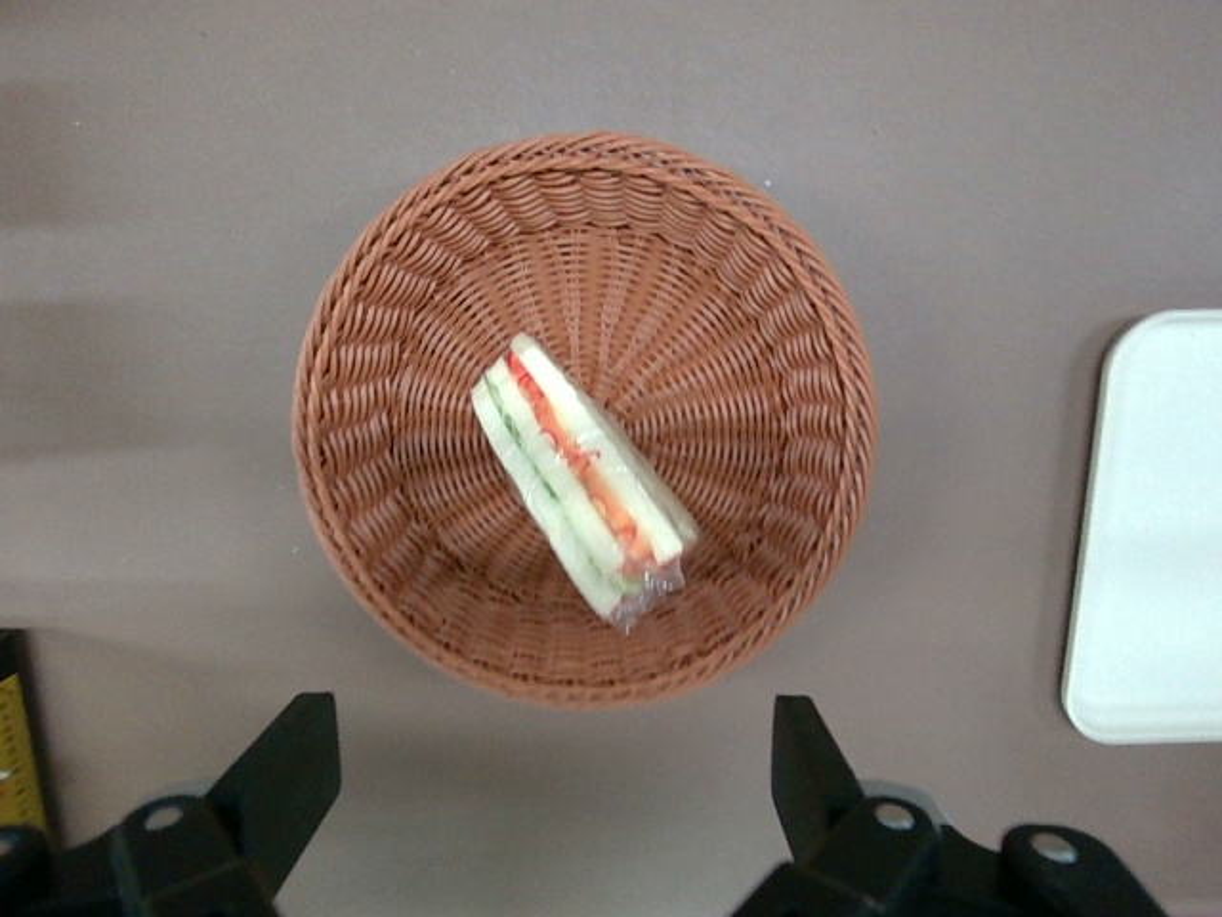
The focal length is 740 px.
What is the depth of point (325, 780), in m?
0.143
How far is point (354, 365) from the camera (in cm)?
38.0
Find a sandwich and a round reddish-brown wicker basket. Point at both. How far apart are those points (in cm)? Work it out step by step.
Sandwich: pixel (579, 478), depth ~ 33.6 cm
Round reddish-brown wicker basket: pixel (382, 289), depth ~ 36.8 cm
Difference in the image plane ~ 13.7 cm
Depth difference = 36.8 - 33.6 = 3.2 cm
Distance = sqrt(difference in the image plane**2 + depth difference**2) = sqrt(13.7**2 + 3.2**2) = 14.1 cm
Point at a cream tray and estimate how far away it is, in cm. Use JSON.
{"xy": [1154, 535], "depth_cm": 44.2}
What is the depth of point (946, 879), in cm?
9.7
